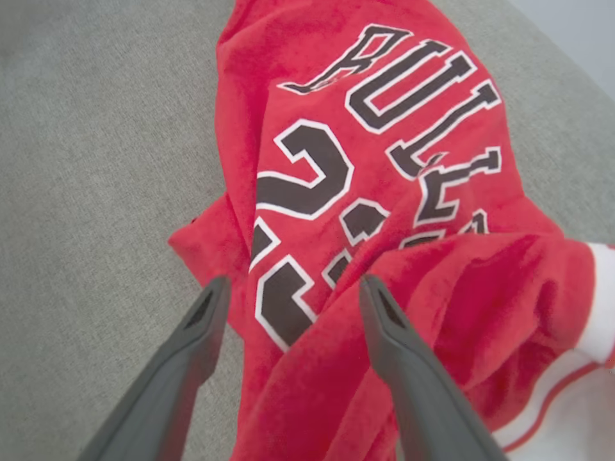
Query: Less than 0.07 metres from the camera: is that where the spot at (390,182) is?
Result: No
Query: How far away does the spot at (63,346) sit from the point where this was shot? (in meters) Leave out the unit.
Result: 0.170
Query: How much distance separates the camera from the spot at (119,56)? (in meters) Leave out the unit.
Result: 0.205
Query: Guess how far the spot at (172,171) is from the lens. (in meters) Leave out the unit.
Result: 0.185
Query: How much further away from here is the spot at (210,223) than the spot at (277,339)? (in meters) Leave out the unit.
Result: 0.025
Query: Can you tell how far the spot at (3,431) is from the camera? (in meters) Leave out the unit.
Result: 0.167
